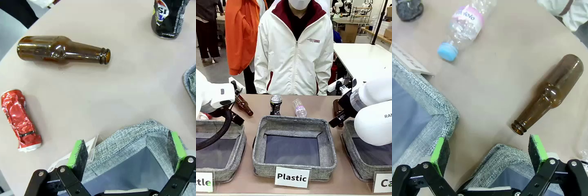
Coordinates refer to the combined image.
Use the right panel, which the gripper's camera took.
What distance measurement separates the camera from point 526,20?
297 mm

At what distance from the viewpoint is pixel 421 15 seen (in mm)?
257

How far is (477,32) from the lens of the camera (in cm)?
25.7

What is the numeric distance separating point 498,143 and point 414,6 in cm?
30.2

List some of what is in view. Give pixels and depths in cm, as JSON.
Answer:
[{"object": "Can basket", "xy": [505, 157], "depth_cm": 16.7}]

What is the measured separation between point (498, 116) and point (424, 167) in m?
0.18

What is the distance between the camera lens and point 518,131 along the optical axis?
24.2cm

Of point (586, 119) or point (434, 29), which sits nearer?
point (434, 29)

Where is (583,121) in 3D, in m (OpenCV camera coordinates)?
(0.212, 0.051, 0.287)

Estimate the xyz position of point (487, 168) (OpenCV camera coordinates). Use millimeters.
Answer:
(-2, 83, 162)

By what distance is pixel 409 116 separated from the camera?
226 millimetres

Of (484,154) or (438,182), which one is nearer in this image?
(438,182)

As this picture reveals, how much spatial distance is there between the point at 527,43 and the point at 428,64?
0.20 meters

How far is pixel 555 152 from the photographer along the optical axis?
26.5cm

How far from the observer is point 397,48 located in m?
0.22

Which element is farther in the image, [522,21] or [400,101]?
[522,21]

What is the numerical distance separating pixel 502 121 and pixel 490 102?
3.9cm

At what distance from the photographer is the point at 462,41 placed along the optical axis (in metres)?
0.25
